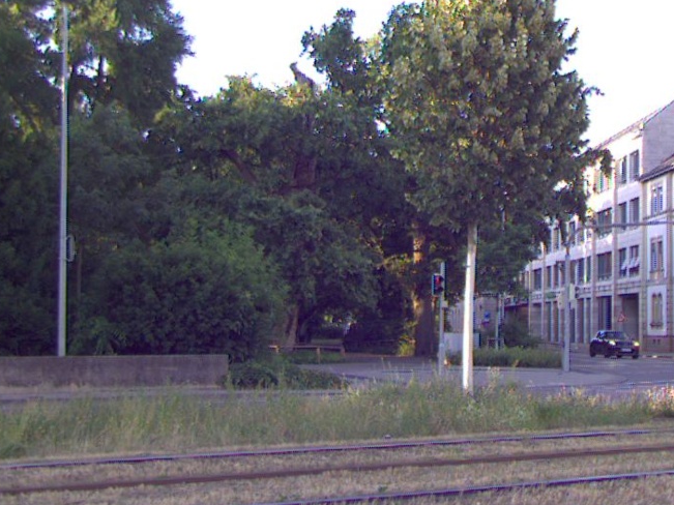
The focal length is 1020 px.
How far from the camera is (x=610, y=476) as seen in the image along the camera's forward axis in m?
8.56

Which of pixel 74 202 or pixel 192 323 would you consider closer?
pixel 192 323

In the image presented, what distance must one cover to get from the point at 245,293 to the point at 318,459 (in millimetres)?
17637

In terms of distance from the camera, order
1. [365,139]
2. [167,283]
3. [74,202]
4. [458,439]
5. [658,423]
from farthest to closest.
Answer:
[365,139]
[74,202]
[167,283]
[658,423]
[458,439]

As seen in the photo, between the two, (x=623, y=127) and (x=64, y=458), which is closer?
(x=64, y=458)

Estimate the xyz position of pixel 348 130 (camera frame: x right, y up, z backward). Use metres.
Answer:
(0.51, 4.64, -41.08)

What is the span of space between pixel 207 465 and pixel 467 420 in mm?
4739

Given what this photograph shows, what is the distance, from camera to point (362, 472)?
9.06 metres

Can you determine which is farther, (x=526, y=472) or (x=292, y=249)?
(x=292, y=249)

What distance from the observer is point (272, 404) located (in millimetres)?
12638

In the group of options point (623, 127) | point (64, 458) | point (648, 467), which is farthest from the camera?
point (623, 127)

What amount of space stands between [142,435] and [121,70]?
39017mm

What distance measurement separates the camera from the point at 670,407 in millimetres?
14916

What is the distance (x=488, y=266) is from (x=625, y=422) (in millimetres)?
29287

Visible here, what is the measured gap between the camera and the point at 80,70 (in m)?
49.6

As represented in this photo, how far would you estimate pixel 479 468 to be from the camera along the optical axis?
947 centimetres

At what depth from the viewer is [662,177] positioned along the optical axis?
226 ft

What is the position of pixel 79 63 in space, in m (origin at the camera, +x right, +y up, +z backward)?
(-12.13, 8.56, -49.73)

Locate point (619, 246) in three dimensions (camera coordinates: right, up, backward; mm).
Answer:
(21963, 415, -77836)

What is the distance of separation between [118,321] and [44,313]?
1.82 meters

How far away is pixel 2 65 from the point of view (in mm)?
48514

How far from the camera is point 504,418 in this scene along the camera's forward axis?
13345mm

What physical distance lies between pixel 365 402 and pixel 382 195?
4021 cm
